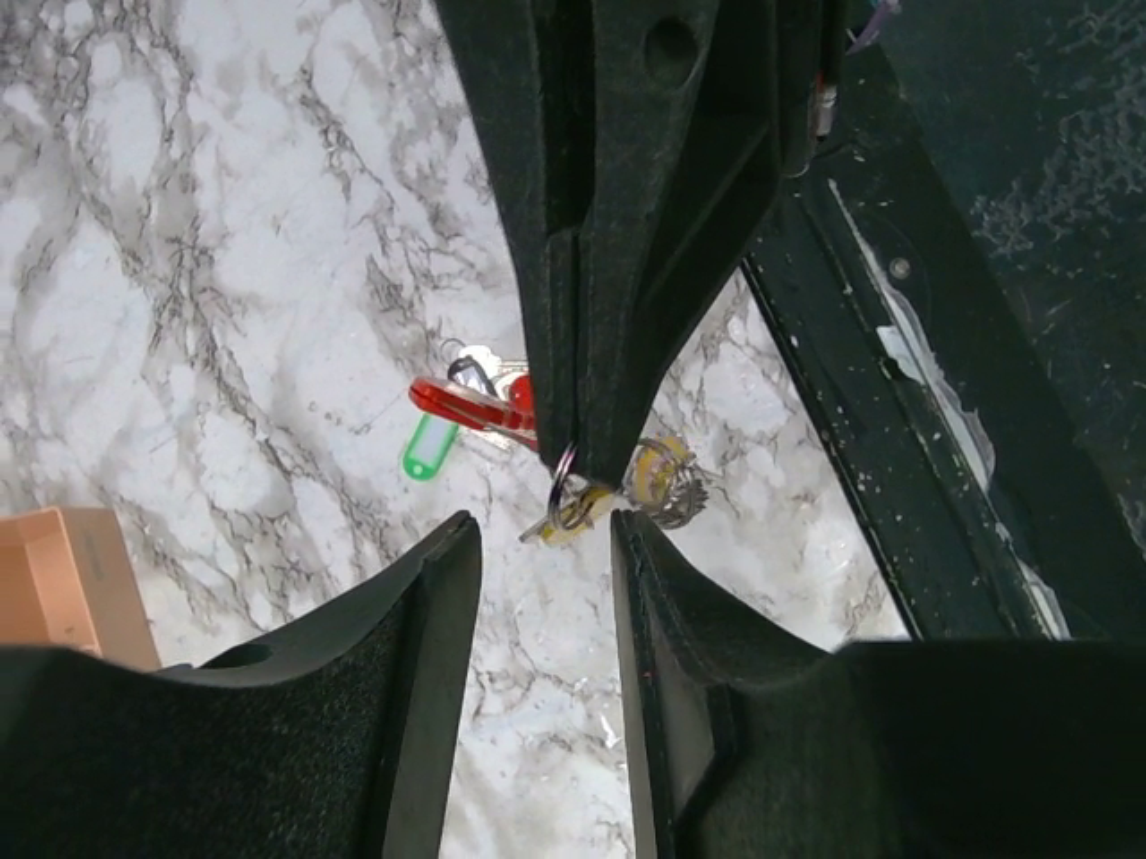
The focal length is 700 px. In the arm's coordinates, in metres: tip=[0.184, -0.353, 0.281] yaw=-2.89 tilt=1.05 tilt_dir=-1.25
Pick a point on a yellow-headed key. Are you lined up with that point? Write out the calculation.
Yellow-headed key: at (577, 514)
Going straight down, the gripper lands at: (612, 550)
Offset right in the picture ≈ 0.006 m (measured in the arm's xy plane; from this camera angle, the point appears left of the landing spot)
Offset up in the picture ≈ 0.003 m
Picture right, in the arm's axes = (cos(yaw), sin(yaw)) = (cos(-2.89), sin(-2.89)) = (-0.969, -0.249)
Picture up, in the arm's axes = (-sin(yaw), cos(yaw)) = (0.249, -0.969)
Move = offset right × picture right + offset up × picture up = 0.006 × (-0.969, -0.249) + 0.003 × (0.249, -0.969) = (-0.005, -0.004) m
New position = tip + move = (0.184, -0.353) + (-0.005, -0.004) = (0.179, -0.357) m
Length of the move = √((-0.005)² + (-0.004)²) = 0.006 m
Lined up (within 0.02 m)? 0.006 < 0.02, so yes
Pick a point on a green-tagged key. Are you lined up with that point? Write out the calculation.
Green-tagged key: at (425, 448)
Going straight down, the gripper lands at: (612, 550)
Offset right in the picture ≈ -0.110 m
Offset up in the picture ≈ 0.060 m
Picture right, in the arm's axes = (cos(yaw), sin(yaw)) = (cos(-2.89), sin(-2.89)) = (-0.969, -0.249)
Picture up, in the arm's axes = (-sin(yaw), cos(yaw)) = (0.249, -0.969)
Move = offset right × picture right + offset up × picture up = -0.110 × (-0.969, -0.249) + 0.060 × (0.249, -0.969) = (0.122, -0.031) m
New position = tip + move = (0.184, -0.353) + (0.122, -0.031) = (0.306, -0.384) m
Length of the move = √(0.122² + (-0.031)²) = 0.126 m
Lined up (within 0.02 m)? 0.126 ≥ 0.02, so no
